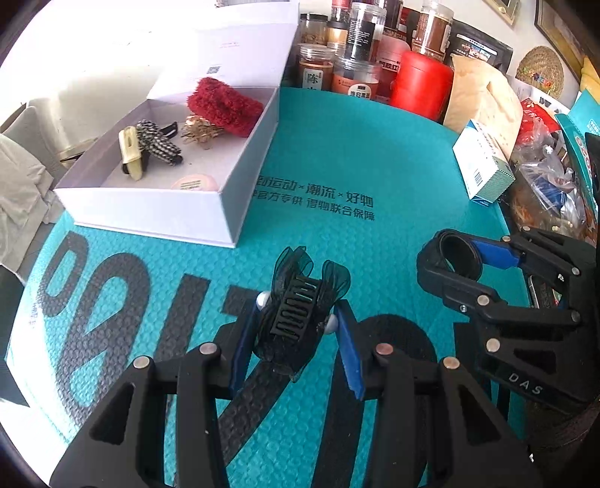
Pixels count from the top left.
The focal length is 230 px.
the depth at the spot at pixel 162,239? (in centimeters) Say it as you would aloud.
Nineteen centimetres.
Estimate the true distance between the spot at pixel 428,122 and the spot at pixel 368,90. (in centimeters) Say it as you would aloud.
Twelve centimetres.
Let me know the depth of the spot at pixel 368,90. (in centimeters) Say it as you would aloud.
Thirty-two centimetres.
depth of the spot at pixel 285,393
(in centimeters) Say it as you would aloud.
Thirteen centimetres.
